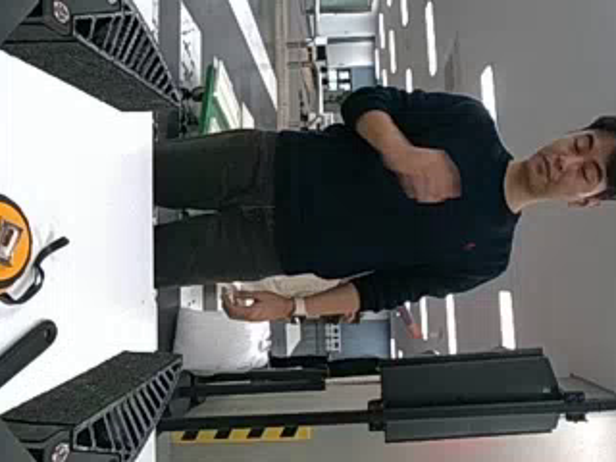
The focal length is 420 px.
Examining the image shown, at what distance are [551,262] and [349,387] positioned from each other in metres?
1.955

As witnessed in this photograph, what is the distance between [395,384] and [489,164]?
109.0cm

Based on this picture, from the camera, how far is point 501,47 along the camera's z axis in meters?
4.154

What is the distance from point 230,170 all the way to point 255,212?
129mm

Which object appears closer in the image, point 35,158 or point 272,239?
point 35,158

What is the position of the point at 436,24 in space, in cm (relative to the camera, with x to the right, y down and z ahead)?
(210.2, -339.9, 668.4)

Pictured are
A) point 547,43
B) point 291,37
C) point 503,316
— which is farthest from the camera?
point 291,37

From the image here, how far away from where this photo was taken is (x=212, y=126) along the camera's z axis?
280.2 cm

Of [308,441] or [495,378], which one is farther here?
[308,441]

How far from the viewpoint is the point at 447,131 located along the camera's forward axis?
1019 millimetres

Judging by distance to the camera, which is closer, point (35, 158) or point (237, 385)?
point (35, 158)

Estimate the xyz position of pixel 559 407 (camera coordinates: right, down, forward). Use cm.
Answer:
(97.1, 68.2, 154.5)

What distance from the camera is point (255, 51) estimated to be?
4.934m

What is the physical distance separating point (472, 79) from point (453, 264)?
4.745 metres

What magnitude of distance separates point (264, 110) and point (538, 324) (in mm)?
4212

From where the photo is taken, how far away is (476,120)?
1.019 metres

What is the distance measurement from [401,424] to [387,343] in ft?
33.722

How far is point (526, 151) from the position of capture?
368.9cm

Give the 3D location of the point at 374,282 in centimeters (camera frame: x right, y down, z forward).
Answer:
(19.7, 15.0, 122.1)

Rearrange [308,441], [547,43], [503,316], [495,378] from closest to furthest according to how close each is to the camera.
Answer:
[495,378] < [308,441] < [547,43] < [503,316]

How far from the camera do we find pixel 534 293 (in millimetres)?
3598

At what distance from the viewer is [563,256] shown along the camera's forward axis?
10.166ft

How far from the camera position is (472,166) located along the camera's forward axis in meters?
1.012
